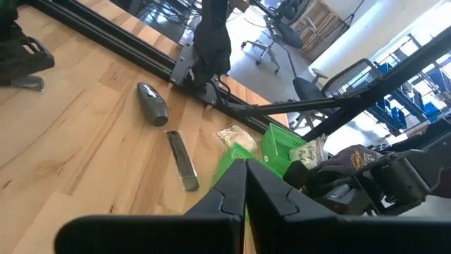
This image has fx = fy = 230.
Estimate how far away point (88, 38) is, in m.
0.481
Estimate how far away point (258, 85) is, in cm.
287.5
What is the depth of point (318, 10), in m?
4.493
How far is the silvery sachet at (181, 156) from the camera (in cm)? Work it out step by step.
Actual size ≈ 12.8 cm
Edge pixels: (173, 130), (193, 191)
Apparent size = √((193 − 173)² + (191 − 130)²) = 64 px
Distance = focal length × actual size / apparent size = 230 × 12.8 / 64 = 46.0 cm
